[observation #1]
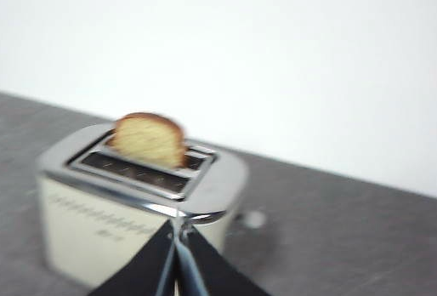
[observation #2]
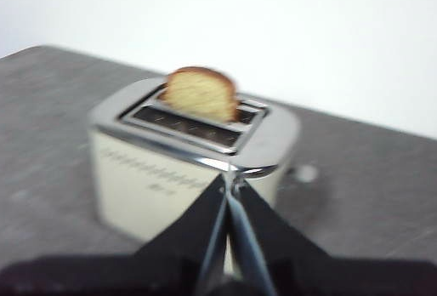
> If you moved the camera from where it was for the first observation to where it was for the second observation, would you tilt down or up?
down
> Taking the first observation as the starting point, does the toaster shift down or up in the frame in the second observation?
up
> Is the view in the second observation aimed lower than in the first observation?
yes
